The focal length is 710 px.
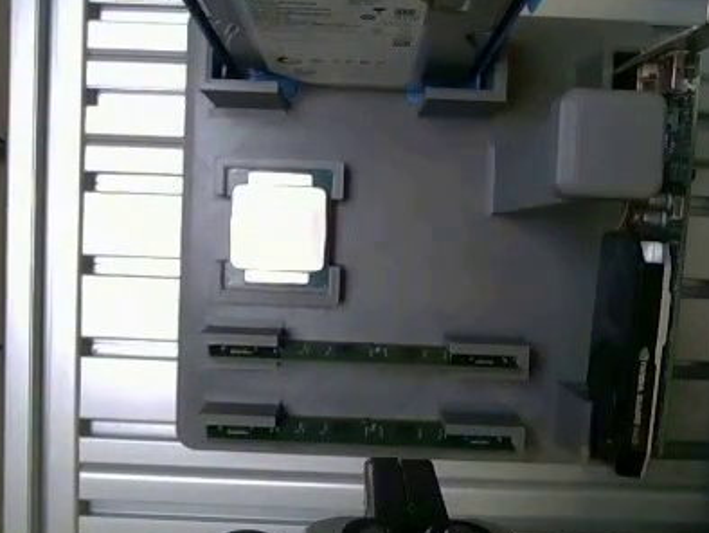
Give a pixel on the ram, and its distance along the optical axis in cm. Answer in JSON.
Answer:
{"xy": [362, 427], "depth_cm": 33.0}

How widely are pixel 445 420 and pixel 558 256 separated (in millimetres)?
92

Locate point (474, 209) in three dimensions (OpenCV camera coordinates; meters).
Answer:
(0.055, -0.026, 0.327)

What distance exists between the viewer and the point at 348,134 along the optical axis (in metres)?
0.326

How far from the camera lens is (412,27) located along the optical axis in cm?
23.8

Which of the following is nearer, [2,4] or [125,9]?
[125,9]

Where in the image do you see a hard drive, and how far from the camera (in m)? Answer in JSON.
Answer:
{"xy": [362, 9], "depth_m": 0.222}

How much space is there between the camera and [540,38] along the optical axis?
326 millimetres

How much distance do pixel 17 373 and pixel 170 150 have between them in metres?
0.130

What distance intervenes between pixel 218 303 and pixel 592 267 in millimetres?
174

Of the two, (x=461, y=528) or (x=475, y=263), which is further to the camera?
(x=475, y=263)

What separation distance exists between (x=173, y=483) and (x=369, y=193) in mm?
168

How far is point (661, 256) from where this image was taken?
0.255 meters

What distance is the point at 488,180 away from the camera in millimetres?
327

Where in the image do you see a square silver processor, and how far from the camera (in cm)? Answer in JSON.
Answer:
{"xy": [279, 229], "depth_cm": 31.5}

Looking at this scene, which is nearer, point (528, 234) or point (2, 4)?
point (528, 234)

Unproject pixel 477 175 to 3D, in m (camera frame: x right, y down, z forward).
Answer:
(0.056, -0.042, 0.327)

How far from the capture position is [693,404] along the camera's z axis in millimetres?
340

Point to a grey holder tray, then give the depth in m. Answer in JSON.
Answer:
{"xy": [400, 252], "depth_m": 0.328}

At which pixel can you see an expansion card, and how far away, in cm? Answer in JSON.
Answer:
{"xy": [636, 344], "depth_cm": 26.0}

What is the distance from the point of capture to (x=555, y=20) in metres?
0.326

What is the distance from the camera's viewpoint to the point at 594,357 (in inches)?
11.86
